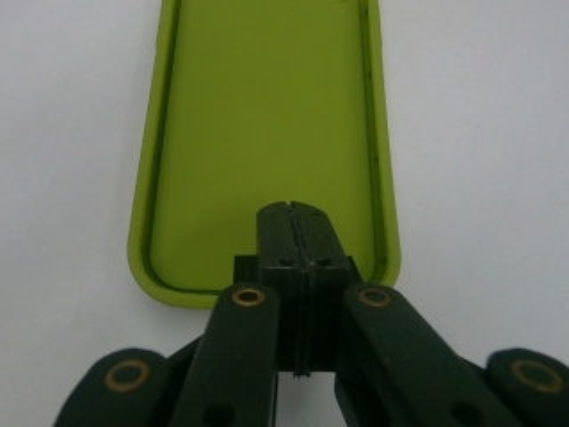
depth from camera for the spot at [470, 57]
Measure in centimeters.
Looks like 14.9 centimeters.
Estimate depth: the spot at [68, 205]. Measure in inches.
4.5 inches or so.
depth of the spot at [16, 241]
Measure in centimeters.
The depth is 11.0 centimeters.
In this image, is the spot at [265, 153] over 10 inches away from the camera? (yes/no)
No.
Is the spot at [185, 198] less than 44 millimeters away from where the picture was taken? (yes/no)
No.
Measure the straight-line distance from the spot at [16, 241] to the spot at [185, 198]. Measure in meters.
Roughly 0.055 meters in a straight line.
